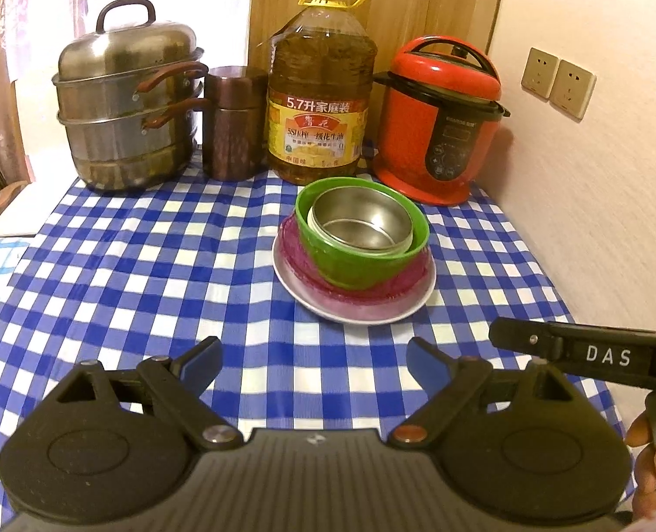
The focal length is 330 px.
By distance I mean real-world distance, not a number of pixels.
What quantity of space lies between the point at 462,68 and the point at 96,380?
0.555 m

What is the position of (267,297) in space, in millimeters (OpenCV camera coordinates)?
(-72, 38, 378)

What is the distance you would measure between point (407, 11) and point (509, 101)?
0.277m

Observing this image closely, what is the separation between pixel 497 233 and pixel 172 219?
556 mm

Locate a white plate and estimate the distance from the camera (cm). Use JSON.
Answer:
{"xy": [307, 296], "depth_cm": 34.2}

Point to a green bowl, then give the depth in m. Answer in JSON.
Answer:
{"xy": [359, 270], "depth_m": 0.321}

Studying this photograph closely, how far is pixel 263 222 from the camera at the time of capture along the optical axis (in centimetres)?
47.9

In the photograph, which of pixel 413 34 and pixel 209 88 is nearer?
pixel 209 88

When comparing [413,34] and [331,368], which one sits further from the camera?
[413,34]

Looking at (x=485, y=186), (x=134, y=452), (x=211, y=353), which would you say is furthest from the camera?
(x=485, y=186)

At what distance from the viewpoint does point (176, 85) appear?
0.409 meters

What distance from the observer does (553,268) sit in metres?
0.468

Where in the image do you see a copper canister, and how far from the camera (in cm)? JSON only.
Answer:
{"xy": [233, 122], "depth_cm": 48.7}

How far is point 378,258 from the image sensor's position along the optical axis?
0.304m

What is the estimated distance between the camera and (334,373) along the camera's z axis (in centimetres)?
31.9

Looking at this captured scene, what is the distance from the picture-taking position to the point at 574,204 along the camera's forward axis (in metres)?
0.411

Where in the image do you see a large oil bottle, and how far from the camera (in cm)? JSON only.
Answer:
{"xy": [320, 96], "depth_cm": 43.4}

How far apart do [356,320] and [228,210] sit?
291 millimetres

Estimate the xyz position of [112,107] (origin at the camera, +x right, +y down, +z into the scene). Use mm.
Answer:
(-322, -240, 365)

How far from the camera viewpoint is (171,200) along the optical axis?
49.2 centimetres

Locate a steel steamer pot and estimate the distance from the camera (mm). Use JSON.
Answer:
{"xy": [128, 113], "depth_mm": 382}

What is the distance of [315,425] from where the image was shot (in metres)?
0.277

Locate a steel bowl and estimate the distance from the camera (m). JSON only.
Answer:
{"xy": [361, 224], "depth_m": 0.407}
